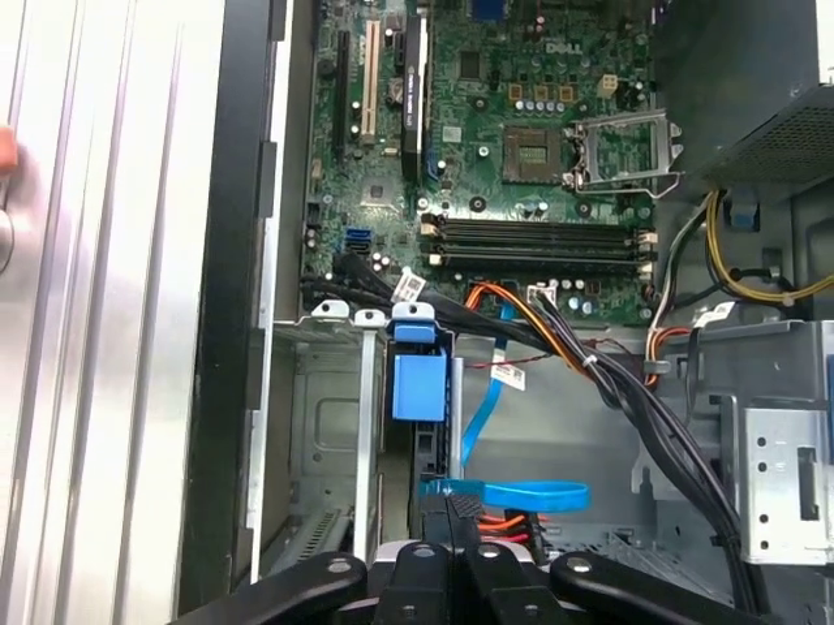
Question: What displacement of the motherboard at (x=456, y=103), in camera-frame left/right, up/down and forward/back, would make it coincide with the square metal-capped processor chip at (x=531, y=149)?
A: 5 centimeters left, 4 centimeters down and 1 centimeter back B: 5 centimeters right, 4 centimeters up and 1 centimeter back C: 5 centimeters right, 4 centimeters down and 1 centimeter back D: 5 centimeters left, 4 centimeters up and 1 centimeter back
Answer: C

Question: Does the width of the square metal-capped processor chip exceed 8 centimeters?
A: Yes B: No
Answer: B

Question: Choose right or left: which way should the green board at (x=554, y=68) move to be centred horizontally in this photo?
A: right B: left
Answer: B

